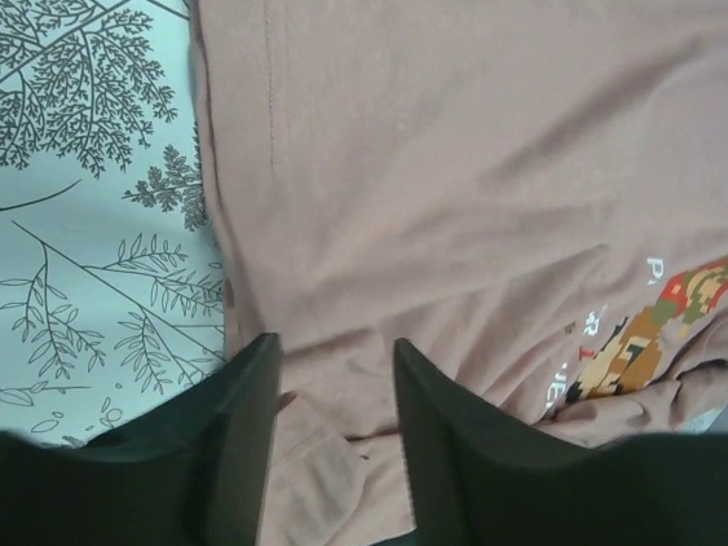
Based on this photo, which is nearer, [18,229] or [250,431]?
[250,431]

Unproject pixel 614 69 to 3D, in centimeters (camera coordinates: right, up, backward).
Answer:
(12.0, 9.7, -24.9)

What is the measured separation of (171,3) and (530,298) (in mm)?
240

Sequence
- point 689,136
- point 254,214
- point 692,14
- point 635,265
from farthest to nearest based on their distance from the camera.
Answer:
point 635,265, point 689,136, point 692,14, point 254,214

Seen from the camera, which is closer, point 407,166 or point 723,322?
point 407,166

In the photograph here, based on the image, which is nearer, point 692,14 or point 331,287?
point 331,287

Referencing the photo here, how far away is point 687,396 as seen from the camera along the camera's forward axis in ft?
1.692

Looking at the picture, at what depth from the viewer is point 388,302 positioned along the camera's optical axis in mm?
240

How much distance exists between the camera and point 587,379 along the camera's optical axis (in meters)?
0.396

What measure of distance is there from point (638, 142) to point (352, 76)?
189 millimetres

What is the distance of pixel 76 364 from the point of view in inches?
6.76

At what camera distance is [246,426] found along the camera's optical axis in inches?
3.80

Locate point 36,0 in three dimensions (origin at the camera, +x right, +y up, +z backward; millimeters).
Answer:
(-82, 69, -123)

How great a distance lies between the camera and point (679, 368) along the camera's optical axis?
1.605ft

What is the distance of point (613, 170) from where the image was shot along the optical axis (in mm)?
287

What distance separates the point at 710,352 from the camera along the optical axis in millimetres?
516

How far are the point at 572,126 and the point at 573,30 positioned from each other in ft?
0.147

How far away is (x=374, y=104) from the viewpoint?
0.189 m

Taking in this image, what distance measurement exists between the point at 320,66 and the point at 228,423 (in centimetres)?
13.0

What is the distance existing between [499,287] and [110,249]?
198mm

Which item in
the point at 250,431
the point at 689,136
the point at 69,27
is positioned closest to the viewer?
the point at 250,431

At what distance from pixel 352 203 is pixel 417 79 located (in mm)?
52

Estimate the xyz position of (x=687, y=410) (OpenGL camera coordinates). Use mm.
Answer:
(327, -140, -523)
